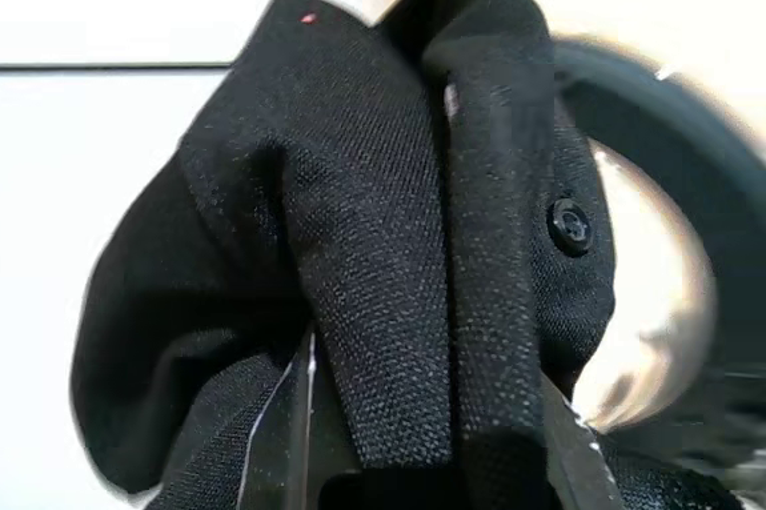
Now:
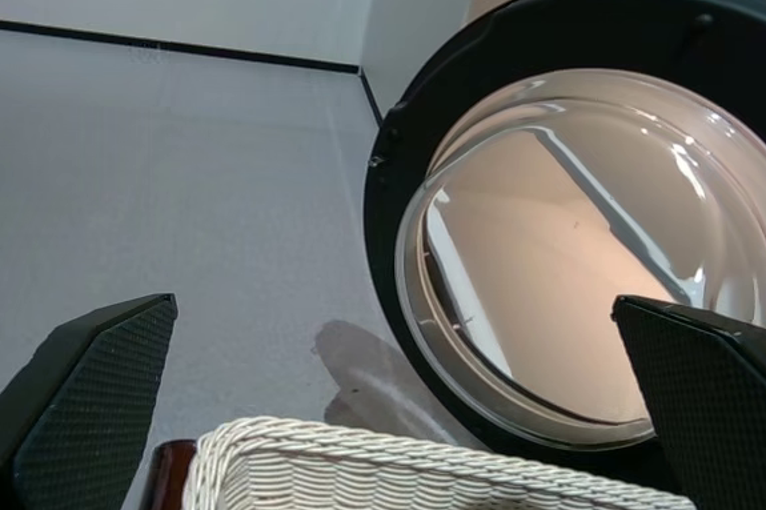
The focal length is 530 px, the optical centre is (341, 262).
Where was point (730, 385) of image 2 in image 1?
on the gripper
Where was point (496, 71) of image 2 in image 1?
hidden
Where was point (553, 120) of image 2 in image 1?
hidden
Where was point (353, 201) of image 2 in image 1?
hidden
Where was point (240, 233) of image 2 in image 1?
hidden
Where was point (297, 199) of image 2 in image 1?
hidden
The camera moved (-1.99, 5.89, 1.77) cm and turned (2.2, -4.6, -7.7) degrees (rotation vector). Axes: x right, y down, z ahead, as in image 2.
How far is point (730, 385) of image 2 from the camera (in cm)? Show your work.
Same point in image 1: it moves with the camera, so can't triangulate
Estimated depth ≈ 7.6 cm
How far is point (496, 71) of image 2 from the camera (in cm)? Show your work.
Same point in image 1: hidden, so can't triangulate
Estimated depth ≈ 38.6 cm
